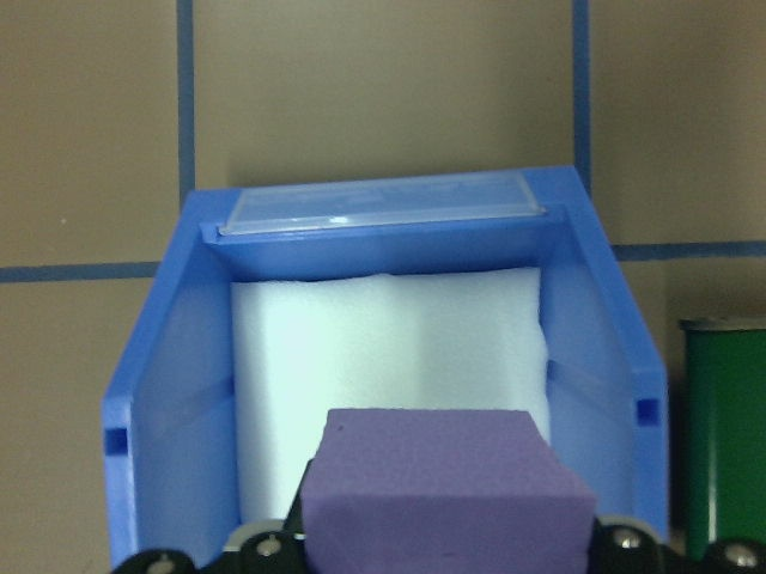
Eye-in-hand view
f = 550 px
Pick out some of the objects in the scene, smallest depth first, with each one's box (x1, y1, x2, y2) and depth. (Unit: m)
- blue plastic bin: [103, 167, 668, 564]; 0.231 m
- green can: [681, 317, 766, 560]; 0.257 m
- white foam pad: [232, 269, 549, 521]; 0.299 m

